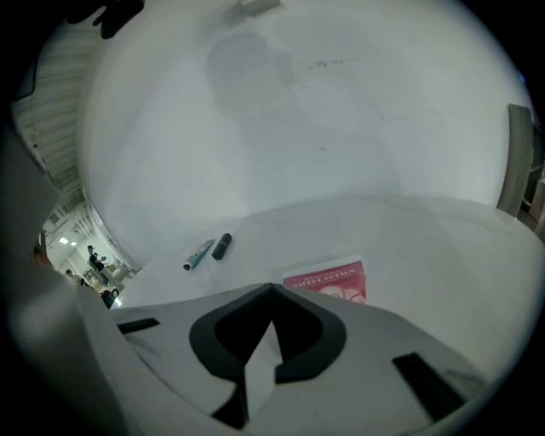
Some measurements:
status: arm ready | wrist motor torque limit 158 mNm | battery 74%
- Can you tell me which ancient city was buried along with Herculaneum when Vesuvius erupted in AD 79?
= Pompeii
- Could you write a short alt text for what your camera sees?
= A fisheye view over a pale tabletop holding a few small items, with a gripper in the foreground and a white wall behind.
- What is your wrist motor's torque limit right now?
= 158 mNm
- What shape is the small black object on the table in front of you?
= It is a short cylinder.
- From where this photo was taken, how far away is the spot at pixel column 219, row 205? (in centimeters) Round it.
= 40
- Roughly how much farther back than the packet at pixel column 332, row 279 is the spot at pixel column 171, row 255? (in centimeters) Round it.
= 25
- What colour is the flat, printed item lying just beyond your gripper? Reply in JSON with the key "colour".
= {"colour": "red"}
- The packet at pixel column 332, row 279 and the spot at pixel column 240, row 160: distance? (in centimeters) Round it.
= 33
